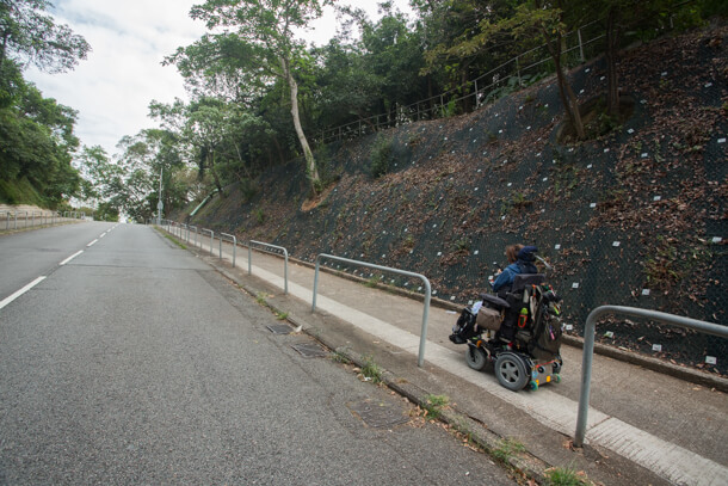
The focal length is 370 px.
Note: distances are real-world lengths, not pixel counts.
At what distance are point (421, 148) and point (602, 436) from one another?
12206mm

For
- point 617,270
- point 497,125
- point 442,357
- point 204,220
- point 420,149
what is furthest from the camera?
point 204,220

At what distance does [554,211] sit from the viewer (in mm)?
7137

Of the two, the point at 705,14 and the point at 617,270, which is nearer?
the point at 617,270

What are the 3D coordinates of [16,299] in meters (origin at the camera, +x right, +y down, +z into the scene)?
(-5.67, 0.91, 5.95)

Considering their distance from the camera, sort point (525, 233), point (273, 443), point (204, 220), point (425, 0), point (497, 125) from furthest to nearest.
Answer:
1. point (204, 220)
2. point (425, 0)
3. point (497, 125)
4. point (525, 233)
5. point (273, 443)

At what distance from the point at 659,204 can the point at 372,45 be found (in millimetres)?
18535

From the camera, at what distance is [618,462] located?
2.54 m

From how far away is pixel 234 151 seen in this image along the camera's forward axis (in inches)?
1192

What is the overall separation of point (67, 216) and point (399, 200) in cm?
5068

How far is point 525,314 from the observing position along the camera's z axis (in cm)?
351

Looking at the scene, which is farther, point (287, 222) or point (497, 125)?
point (287, 222)

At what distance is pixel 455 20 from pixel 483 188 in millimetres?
8224

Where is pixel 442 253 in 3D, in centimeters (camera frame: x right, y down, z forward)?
(187, 26, 875)

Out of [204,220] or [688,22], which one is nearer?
[688,22]

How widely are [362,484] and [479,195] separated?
8.06 m

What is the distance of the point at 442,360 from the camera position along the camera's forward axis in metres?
4.47

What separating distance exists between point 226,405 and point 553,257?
18.8ft

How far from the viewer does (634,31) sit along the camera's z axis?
9.05m

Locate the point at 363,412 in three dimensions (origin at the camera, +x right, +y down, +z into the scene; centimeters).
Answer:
(-1, 147, 317)

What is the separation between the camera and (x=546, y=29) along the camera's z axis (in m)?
7.06

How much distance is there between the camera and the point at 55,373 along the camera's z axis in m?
3.40

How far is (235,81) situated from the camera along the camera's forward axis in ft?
83.9
